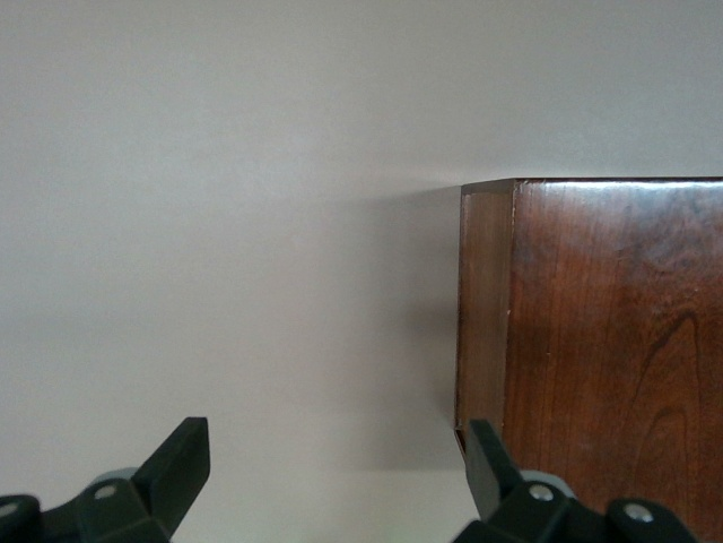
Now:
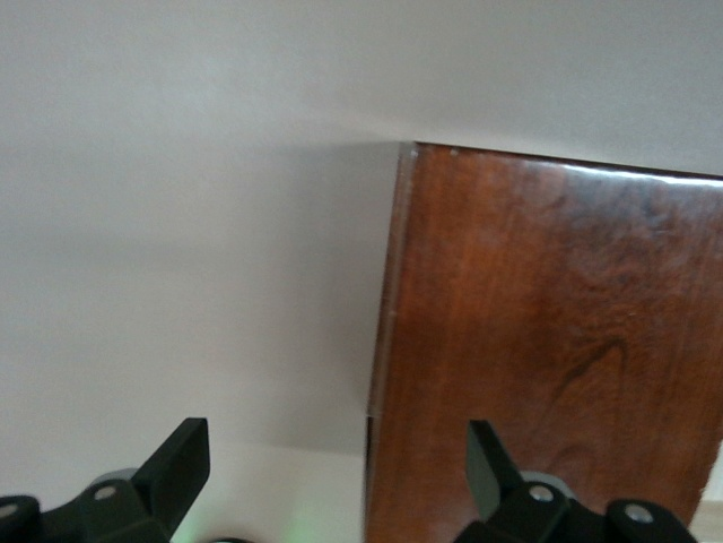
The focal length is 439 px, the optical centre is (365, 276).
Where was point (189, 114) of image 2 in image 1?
[283, 183]
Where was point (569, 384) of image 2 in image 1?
[656, 354]
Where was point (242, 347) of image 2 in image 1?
[337, 379]
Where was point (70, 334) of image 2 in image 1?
[181, 385]
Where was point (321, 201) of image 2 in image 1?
[399, 242]
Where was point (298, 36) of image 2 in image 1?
[370, 112]
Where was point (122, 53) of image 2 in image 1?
[227, 141]
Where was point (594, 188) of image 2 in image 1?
[652, 196]
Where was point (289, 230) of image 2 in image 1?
[373, 269]
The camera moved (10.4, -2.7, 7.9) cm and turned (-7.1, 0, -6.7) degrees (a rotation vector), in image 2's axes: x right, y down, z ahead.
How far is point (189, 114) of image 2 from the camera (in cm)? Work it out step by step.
Match in image 1: (283, 183)
Lens distortion: small
With the camera's turn undone = (283, 183) rotated by (7.1, 0, 6.7) degrees = (295, 115)
Disparity in x = 295 - 189 = 106 px
Pixels from centre = 295 - 365 = -70 px
Depth = (focal length × move right - pixels from centre × move ahead) / disparity = (439 × 10.4 - (-70) × 7.9) / 106 = (4565.6 - (-553)) / 106 = 5118.6 / 106 = 48.3 cm
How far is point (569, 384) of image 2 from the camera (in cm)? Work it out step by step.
Match in image 1: (656, 354)
Lens distortion: small
With the camera's turn undone = (656, 354) rotated by (7.1, 0, 6.7) degrees = (643, 332)
Disparity in x = 643 - 569 = 74 px
Pixels from centre = 643 - 365 = 278 px
Depth = (focal length × move right - pixels from centre × move ahead) / disparity = (439 × 10.4 - 278 × 7.9) / 74 = (4565.6 - 2196.2) / 74 = 2369.4 / 74 = 32.0 cm
